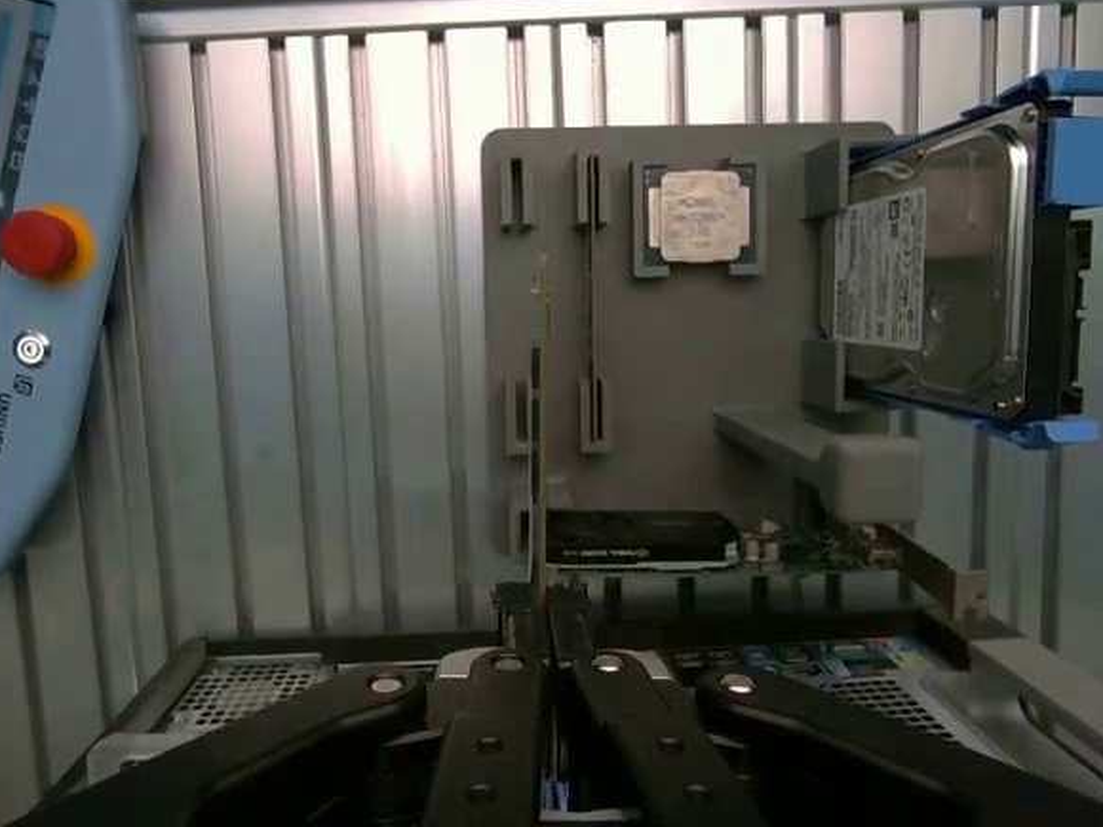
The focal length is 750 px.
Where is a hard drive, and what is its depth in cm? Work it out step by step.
Location: (953, 286)
Edge pixels: (948, 409), (962, 124)
Size in the image = √((962 - 948)² + (409 - 124)²) = 285 px
Actual size ≈ 10.2 cm
Depth = focal length × actual size / size in the image = 750 × 10.2 / 285 = 26.8 cm
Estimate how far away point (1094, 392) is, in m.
0.39
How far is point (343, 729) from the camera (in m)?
0.09
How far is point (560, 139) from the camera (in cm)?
37.2
